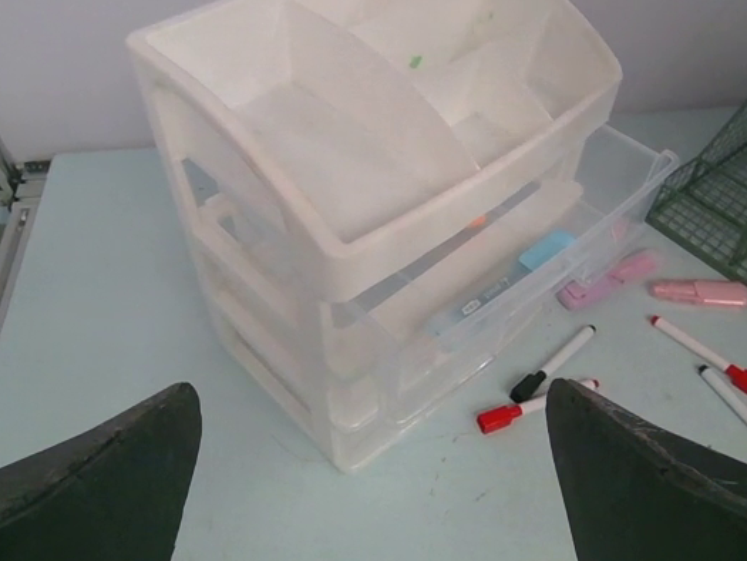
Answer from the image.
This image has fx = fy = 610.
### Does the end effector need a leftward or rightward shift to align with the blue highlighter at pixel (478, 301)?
Right

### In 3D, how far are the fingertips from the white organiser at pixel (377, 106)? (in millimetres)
Approximately 234 millimetres

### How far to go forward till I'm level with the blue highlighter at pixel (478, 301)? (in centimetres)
Approximately 14.9 centimetres

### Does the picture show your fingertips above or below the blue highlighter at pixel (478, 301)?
Below

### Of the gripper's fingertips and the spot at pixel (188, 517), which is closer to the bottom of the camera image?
The spot at pixel (188, 517)

